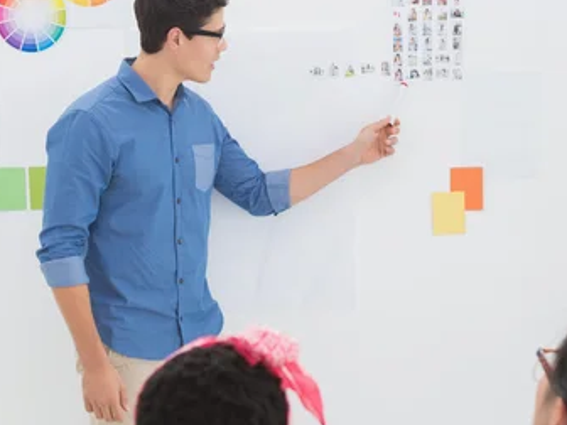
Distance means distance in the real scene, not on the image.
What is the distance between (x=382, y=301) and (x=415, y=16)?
0.72m

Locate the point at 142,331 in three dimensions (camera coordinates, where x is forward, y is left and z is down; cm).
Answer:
(238, 33, 28)

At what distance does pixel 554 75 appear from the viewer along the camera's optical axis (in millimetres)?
2630

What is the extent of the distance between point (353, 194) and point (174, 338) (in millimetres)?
592

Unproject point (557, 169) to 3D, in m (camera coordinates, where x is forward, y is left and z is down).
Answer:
(2.65, -0.70, -0.11)

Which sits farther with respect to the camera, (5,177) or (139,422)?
(5,177)

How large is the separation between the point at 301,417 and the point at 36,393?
0.69 m

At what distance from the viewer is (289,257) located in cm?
264

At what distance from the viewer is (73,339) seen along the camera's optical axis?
240 centimetres

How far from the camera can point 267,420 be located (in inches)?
48.0

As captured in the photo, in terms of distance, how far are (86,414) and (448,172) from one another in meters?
1.11

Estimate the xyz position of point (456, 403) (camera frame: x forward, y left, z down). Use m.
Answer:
(2.68, -0.45, 0.50)

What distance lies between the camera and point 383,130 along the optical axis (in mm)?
2592

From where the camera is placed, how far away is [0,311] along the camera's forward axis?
263cm

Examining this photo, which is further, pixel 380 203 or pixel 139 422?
pixel 380 203

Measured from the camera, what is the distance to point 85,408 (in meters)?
2.55

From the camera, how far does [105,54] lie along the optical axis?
2581mm

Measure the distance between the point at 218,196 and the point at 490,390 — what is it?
87cm

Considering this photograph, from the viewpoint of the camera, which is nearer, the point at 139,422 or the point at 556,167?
the point at 139,422

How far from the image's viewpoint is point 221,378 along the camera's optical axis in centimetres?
122

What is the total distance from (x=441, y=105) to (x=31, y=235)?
3.58ft
